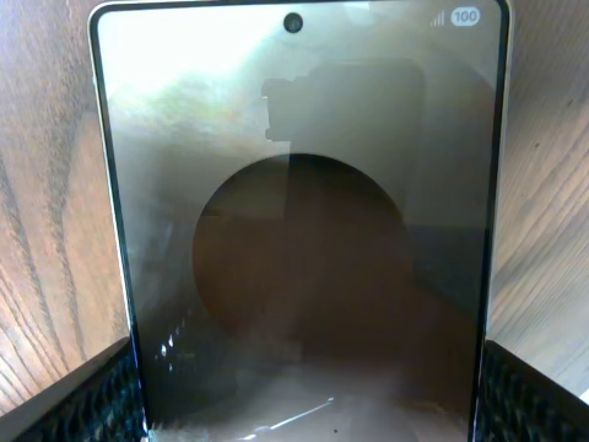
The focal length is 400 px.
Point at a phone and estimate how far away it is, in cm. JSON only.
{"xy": [304, 116], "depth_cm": 7.6}
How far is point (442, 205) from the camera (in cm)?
8.0
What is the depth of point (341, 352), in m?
0.087
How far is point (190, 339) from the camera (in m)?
0.088
